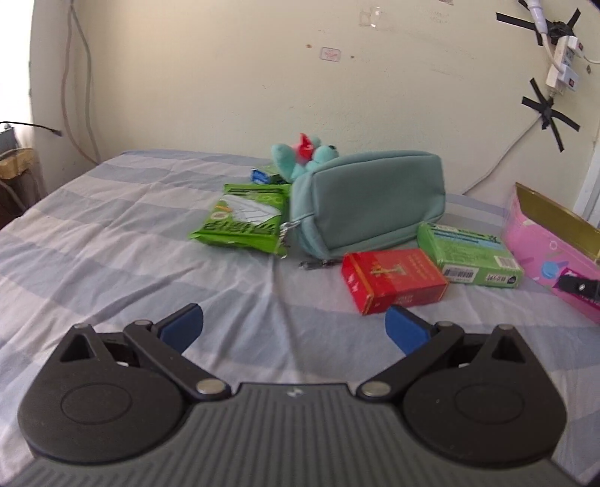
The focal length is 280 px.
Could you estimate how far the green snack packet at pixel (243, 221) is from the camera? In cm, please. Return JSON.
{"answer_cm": 27.1}
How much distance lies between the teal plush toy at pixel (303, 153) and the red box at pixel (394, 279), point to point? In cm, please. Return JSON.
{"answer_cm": 18.7}
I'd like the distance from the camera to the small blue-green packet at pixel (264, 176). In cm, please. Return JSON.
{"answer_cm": 36.9}
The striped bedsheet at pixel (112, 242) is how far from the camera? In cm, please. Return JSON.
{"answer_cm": 25.7}
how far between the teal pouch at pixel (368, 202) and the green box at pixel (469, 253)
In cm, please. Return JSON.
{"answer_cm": 12.6}
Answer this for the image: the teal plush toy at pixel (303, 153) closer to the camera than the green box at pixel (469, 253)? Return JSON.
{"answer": false}
